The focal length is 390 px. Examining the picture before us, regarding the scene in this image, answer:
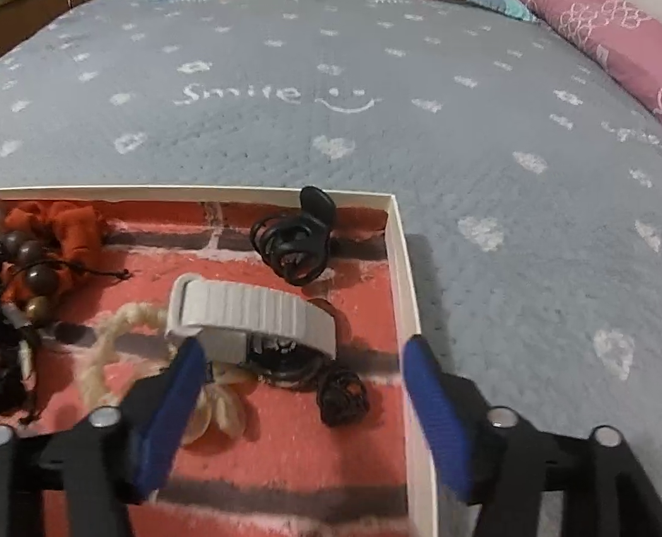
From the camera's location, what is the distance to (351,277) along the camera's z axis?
0.24 meters

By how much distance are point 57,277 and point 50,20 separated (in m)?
1.63

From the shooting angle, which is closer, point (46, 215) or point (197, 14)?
point (46, 215)

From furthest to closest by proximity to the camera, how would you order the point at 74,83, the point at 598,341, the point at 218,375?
1. the point at 74,83
2. the point at 598,341
3. the point at 218,375

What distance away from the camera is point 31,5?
0.96m

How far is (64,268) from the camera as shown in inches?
7.74

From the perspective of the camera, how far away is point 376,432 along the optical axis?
0.18 metres

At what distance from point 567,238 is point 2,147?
0.61 metres

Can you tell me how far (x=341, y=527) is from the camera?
0.15 meters

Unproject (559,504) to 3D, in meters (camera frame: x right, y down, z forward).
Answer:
(0.121, 0.125, 0.150)

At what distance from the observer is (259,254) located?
0.25 m

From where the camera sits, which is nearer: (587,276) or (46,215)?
(46,215)

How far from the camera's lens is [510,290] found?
243mm

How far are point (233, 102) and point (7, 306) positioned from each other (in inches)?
12.76

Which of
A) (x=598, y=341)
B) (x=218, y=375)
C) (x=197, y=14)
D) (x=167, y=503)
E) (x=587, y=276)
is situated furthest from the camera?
(x=197, y=14)

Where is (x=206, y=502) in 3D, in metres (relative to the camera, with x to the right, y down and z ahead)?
(-0.054, 0.108, 0.148)

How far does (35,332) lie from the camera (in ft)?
0.57

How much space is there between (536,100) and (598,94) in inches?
9.49

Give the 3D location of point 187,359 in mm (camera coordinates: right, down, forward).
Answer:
(-39, 26, 100)

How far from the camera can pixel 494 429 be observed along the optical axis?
0.07 metres

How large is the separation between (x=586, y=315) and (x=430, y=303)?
0.12 meters

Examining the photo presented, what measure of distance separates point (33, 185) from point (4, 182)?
0.05 m
